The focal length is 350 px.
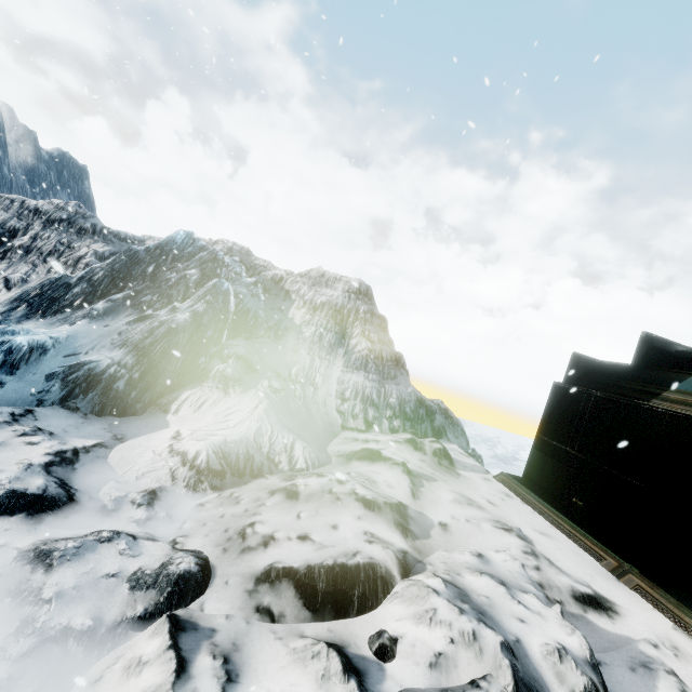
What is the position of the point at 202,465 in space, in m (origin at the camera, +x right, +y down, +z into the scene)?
(-2.56, 2.13, 6.18)

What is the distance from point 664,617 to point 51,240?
19600 millimetres

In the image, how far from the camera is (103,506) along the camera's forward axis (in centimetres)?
495

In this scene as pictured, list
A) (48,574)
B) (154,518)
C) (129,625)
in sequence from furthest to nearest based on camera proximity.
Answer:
(154,518) → (48,574) → (129,625)

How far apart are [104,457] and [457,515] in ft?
20.8

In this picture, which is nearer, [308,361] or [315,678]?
[315,678]

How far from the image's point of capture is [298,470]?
7.14 meters

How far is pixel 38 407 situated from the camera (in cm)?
684

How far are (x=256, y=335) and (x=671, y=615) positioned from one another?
1090cm

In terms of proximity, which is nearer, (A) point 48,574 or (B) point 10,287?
(A) point 48,574

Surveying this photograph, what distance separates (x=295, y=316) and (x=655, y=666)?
11.5m

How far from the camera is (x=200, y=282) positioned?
11.8m

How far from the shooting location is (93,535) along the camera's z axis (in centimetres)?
420

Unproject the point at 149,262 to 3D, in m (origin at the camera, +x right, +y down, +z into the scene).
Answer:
(-6.63, -2.83, 11.69)

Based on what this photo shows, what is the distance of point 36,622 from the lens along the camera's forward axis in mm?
3234

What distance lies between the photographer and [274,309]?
13438 mm

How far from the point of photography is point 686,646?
4.33 m

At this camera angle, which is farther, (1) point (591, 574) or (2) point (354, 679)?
(1) point (591, 574)

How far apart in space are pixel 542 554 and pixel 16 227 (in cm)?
1903

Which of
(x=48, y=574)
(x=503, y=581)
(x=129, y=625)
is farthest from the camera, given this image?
(x=503, y=581)

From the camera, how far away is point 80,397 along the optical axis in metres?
7.42

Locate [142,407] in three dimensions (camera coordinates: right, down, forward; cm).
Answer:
(-474, 142, 805)

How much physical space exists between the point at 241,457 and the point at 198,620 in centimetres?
331
